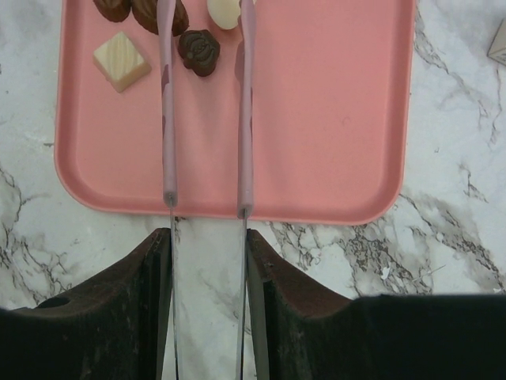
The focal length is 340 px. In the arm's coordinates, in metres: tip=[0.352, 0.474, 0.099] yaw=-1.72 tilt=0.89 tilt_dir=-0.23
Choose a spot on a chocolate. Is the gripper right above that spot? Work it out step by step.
Chocolate: at (198, 47)
Going straight down, the gripper lands at: (202, 222)
Error right in the picture ≈ -0.003 m
Error up in the picture ≈ 0.108 m
Picture right, in the arm's axes = (cos(yaw), sin(yaw)) = (cos(-1.72), sin(-1.72)) = (-0.149, -0.989)
Picture up, in the arm's axes = (-sin(yaw), cos(yaw)) = (0.989, -0.149)
Move = error right · picture right + error up · picture up = -0.003 · (-0.149, -0.989) + 0.108 · (0.989, -0.149) = (0.107, -0.013) m
New position = tip + move = (0.352, 0.474) + (0.107, -0.013) = (0.459, 0.461) m
Length of the move = √(0.107² + (-0.013)²) = 0.108 m
Lined up (within 0.02 m)? 0.108 ≥ 0.02, so no
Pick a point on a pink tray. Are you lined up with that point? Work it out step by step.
Pink tray: at (334, 45)
Going straight down, the gripper lands at: (202, 222)
Error right in the picture ≈ 0.088 m
Error up in the picture ≈ 0.117 m
Picture right, in the arm's axes = (cos(yaw), sin(yaw)) = (cos(-1.72), sin(-1.72)) = (-0.149, -0.989)
Picture up, in the arm's axes = (-sin(yaw), cos(yaw)) = (0.989, -0.149)
Move = error right · picture right + error up · picture up = 0.088 · (-0.149, -0.989) + 0.117 · (0.989, -0.149) = (0.103, -0.104) m
New position = tip + move = (0.352, 0.474) + (0.103, -0.104) = (0.455, 0.370) m
Length of the move = √(0.103² + (-0.104)²) = 0.146 m
Lined up (within 0.02 m)? 0.146 ≥ 0.02, so no
